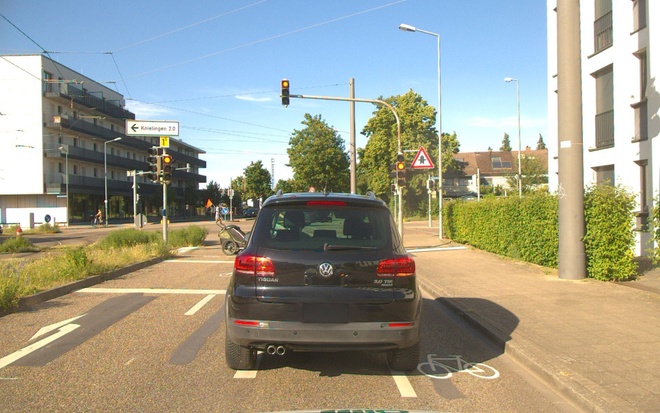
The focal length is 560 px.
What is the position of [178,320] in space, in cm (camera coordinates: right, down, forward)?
(-214, 153, 757)

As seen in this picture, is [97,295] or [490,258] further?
[490,258]

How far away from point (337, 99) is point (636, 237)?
1139 cm

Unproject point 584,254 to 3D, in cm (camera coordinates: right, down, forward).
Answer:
(480, 95, 1070)

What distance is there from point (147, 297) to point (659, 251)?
824cm

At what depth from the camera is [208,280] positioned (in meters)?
11.7

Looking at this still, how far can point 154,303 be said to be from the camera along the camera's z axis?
882cm

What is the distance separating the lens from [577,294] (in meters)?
8.91

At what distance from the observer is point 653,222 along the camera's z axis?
8.71 m

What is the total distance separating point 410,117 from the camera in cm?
4955

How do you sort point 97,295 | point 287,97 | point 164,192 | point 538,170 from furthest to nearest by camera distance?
point 164,192
point 538,170
point 287,97
point 97,295

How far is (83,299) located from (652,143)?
548 inches

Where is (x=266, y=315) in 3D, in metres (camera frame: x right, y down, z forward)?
(-0.57, 0.89, 4.63)

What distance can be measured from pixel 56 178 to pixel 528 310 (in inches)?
2340

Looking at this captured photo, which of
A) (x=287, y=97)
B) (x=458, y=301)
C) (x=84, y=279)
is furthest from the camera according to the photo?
(x=287, y=97)

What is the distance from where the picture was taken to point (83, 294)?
31.2 ft

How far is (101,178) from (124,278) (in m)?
62.0

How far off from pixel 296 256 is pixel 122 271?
9054 mm

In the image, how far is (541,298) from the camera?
28.3 feet

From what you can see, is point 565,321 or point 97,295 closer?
point 565,321

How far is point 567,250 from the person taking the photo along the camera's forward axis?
10817 millimetres

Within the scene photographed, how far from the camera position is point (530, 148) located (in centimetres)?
7658

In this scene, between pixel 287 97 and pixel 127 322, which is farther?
pixel 287 97
